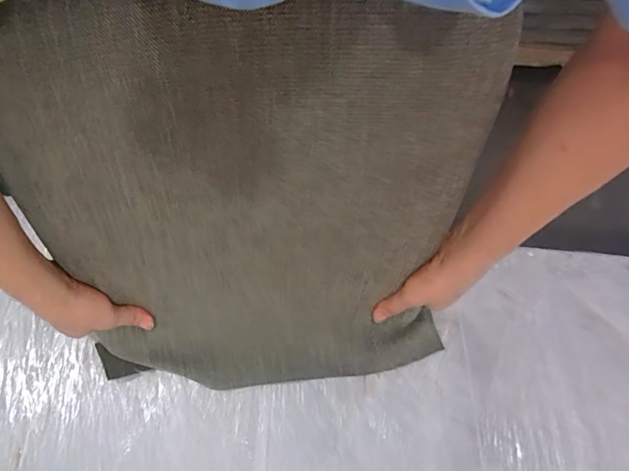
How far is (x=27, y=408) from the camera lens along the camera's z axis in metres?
0.474

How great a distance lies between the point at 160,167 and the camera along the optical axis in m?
0.360

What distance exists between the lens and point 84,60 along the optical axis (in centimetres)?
29.6

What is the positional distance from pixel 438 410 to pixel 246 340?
25.9cm

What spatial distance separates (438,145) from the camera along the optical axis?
1.325 ft

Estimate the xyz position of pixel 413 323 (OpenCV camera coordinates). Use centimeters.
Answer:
(12.6, 11.9, 59.0)

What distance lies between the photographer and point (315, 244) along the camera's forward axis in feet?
1.496

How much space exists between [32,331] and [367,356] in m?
0.450

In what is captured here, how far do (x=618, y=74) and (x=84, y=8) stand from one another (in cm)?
37.8

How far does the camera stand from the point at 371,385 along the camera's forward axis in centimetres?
55.9

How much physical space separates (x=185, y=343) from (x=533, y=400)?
444mm

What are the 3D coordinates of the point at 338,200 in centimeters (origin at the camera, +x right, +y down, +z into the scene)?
(1.9, -3.2, 42.1)

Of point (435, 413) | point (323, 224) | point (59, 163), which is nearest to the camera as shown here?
point (59, 163)

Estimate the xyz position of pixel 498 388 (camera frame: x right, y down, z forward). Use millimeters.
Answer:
(231, 199, 579)

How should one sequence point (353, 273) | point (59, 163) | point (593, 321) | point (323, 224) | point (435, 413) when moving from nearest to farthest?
point (59, 163) < point (323, 224) < point (353, 273) < point (435, 413) < point (593, 321)

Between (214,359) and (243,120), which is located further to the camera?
(214,359)

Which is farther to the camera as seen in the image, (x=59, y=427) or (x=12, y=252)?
(x=59, y=427)

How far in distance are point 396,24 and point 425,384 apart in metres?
0.426

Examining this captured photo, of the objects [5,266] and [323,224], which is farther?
[323,224]

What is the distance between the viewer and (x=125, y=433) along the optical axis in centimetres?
48.8

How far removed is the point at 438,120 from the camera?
386mm

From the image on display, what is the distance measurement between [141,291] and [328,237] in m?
0.218

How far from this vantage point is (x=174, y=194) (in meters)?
0.381
